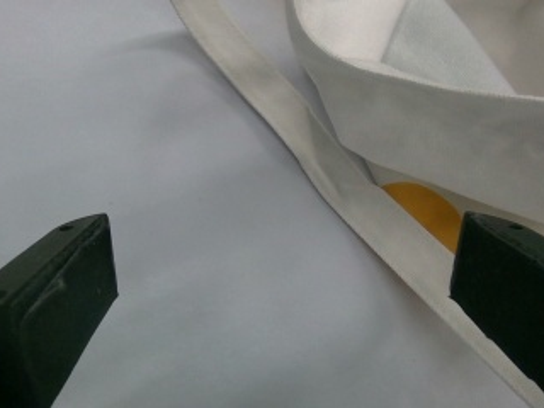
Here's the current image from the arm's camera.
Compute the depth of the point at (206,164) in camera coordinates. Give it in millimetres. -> about 183 millimetres
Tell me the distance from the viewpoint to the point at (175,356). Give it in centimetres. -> about 14.7 centimetres
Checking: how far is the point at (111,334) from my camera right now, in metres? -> about 0.142 metres
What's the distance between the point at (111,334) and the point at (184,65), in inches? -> about 5.6 inches
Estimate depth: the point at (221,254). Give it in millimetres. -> about 168 millimetres
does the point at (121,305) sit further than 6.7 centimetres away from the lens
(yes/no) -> yes
